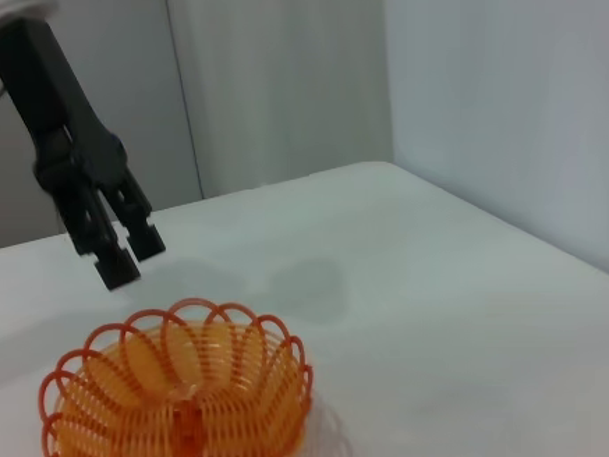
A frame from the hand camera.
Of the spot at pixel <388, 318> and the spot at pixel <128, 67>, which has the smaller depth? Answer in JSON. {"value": "spot at pixel <388, 318>"}
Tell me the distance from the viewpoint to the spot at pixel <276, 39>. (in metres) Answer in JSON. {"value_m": 1.203}
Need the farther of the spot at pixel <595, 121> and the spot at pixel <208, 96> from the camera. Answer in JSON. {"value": "spot at pixel <208, 96>"}
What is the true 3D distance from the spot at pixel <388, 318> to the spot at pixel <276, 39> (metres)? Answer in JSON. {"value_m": 0.703}
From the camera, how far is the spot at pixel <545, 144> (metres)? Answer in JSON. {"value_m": 0.657}
